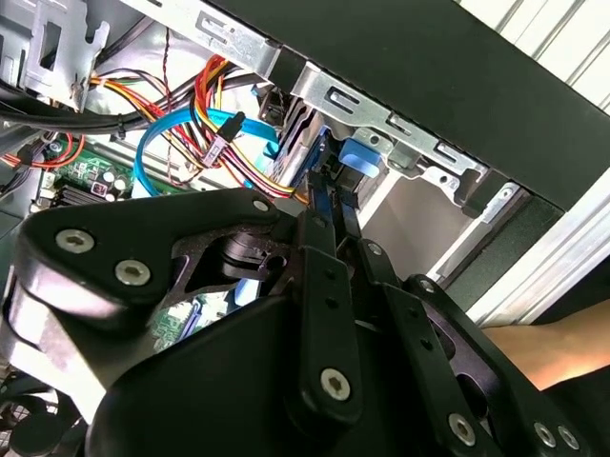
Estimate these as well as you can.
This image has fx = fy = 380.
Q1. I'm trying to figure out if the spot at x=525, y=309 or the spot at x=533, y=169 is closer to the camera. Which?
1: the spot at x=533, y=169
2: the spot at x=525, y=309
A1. 1

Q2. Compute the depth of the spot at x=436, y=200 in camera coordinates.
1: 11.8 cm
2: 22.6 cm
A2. 2

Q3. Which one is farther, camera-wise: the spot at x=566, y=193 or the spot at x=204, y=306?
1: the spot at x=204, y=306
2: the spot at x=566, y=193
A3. 1

